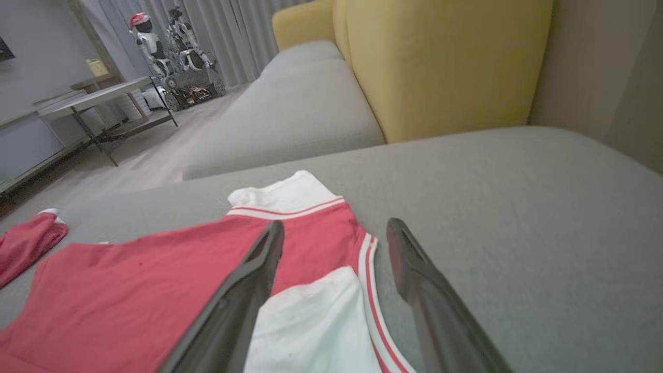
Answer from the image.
Q1. Taking the spot at column 291, row 124 as the closer one, how much farther is the spot at column 159, row 111 (cm)? A rough figure will do. Format: JSON
A1. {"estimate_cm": 246}

Q2. Does the camera see the spot at column 546, row 357 from a shorter distance than the spot at column 85, row 159? Format: JSON
A2. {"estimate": true}

Q3. How far does the spot at column 580, row 211 lie from the point of view of this shot (cm)? A rough figure will do. Format: JSON
A3. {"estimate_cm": 26}

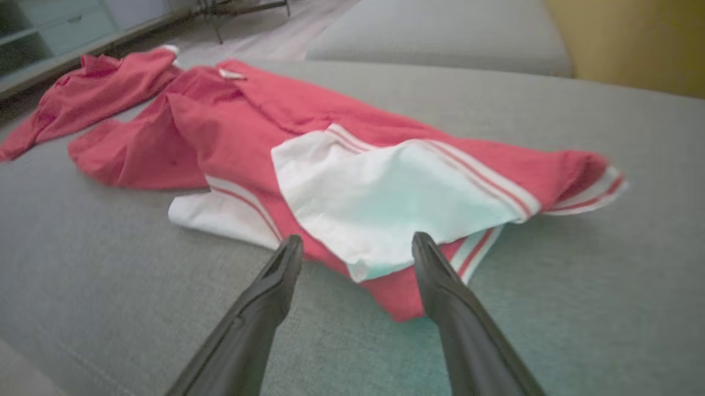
Q4. Taking the spot at column 546, row 331 as the closer one, how much farther is the spot at column 467, row 130 (cm)? A rough figure will do. Format: JSON
A4. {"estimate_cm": 10}

Q5. Does the camera see the spot at column 73, row 201 from a shorter distance than the spot at column 149, row 44? Format: JSON
A5. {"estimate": true}

Q6. How far does the spot at column 71, row 157 lie from the point of view of this shot (cm)? A rough figure will do. Format: JSON
A6. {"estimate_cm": 27}

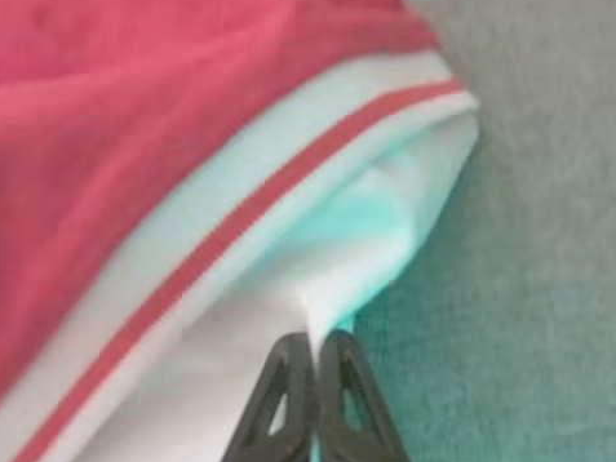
Q7. Does the camera see the spot at column 269, row 443 from a shorter distance than the spot at column 235, row 284? Format: JSON
A7. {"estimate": true}

Q8. How far does the spot at column 554, row 127 lie from the point of view of this shot (cm)? A rough figure will do. Format: JSON
A8. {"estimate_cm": 14}

